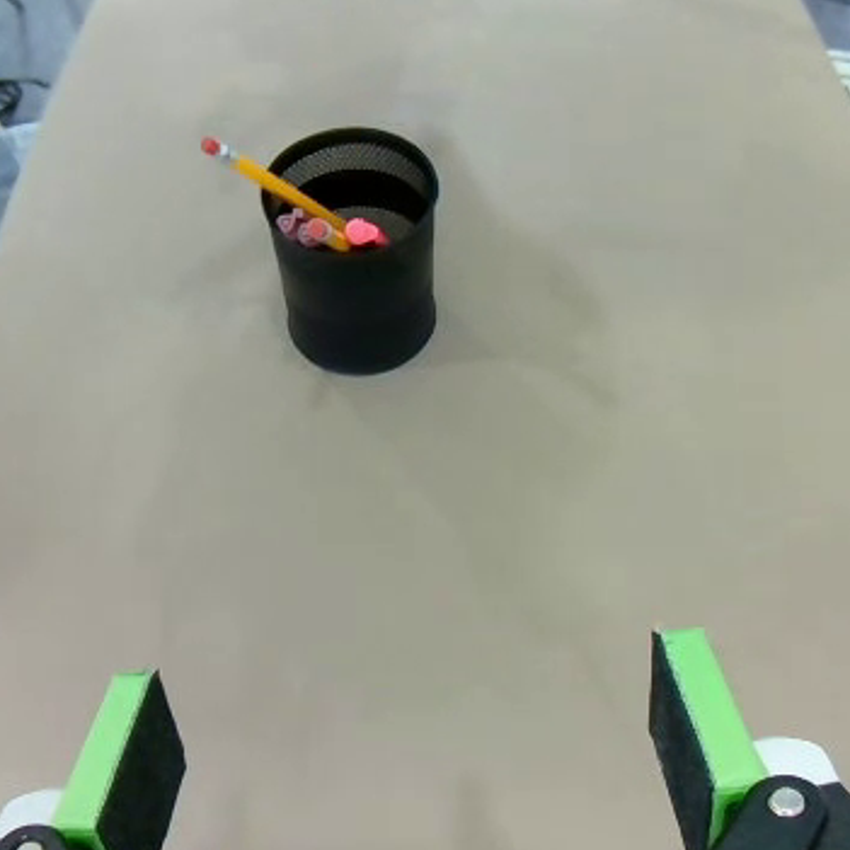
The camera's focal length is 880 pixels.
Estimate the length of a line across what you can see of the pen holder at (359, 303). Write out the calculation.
Physical size: about 12.4 cm
Opposite edges: (349, 129), (349, 371)
Size in pixels = 371 - 129 = 242 px
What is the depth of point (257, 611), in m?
0.40
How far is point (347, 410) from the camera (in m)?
0.45
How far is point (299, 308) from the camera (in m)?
0.43
